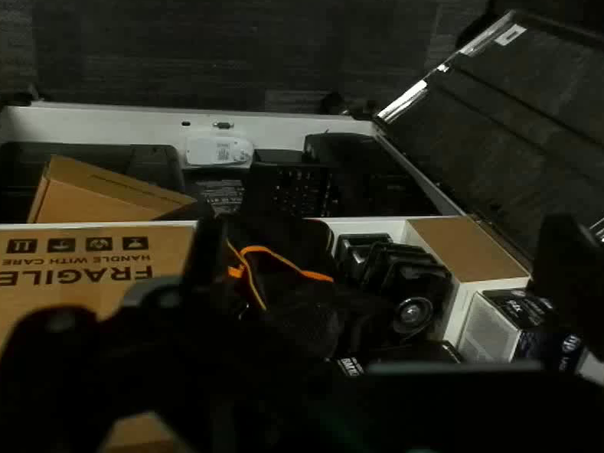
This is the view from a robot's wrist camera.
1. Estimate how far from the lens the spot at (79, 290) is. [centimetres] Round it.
68 cm
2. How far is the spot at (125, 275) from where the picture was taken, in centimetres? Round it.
72 cm
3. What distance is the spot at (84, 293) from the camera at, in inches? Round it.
27 in
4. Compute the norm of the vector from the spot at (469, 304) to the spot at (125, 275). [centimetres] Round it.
50 cm
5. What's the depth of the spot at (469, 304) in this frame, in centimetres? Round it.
84 cm
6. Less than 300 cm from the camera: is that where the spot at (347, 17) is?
yes
